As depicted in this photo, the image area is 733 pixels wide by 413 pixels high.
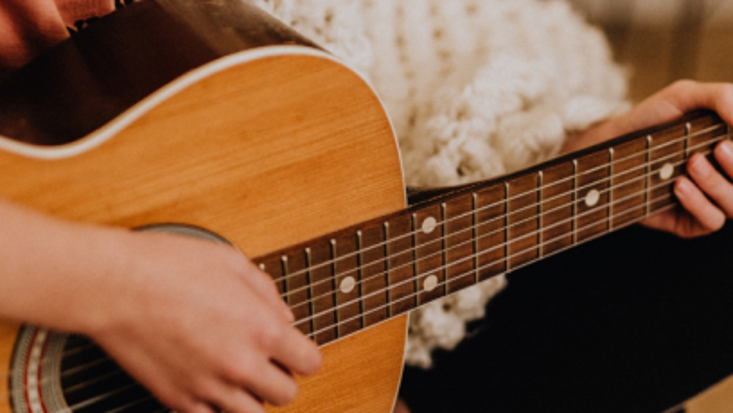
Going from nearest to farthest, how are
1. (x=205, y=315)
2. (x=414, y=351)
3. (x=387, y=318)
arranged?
(x=205, y=315)
(x=387, y=318)
(x=414, y=351)

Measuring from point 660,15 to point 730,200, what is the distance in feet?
6.40

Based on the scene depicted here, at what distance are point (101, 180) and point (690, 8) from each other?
2.28 m

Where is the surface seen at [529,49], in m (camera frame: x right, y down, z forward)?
(0.19, -0.18, 1.11)

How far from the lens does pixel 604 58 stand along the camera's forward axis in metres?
1.17

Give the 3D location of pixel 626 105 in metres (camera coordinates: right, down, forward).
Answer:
(0.27, -0.11, 1.01)

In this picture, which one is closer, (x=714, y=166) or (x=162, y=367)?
(x=162, y=367)

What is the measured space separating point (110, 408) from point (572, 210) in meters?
0.39

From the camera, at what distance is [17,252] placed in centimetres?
50

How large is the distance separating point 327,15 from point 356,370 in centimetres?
33

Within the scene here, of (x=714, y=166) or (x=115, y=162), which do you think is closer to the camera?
(x=115, y=162)

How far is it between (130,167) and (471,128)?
38cm

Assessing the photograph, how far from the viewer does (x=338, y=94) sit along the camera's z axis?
26.2 inches

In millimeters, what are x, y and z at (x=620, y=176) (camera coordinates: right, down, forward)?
(206, -24, 790)

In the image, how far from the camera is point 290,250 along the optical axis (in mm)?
660

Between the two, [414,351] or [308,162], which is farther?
[414,351]

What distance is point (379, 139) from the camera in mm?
688

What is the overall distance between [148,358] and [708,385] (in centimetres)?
53

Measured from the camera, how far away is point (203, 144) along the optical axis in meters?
0.62

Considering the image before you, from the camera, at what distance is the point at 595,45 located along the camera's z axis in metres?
1.17

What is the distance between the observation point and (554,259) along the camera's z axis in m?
0.92

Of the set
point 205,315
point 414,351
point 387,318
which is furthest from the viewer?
point 414,351

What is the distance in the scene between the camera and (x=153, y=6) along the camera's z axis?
0.69 meters
